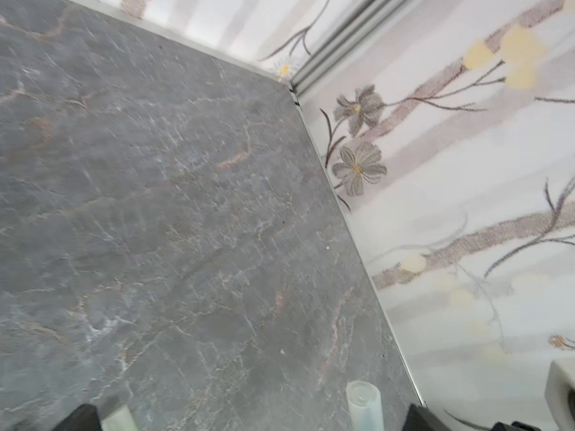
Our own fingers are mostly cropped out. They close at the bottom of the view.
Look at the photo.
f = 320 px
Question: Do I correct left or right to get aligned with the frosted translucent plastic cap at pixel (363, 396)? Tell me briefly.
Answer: Right.

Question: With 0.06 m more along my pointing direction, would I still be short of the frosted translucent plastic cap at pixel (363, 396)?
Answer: no

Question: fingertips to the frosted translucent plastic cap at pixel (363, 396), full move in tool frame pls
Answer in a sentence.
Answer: You'd move 0.052 m right, 0.042 m down and 0.040 m forward.

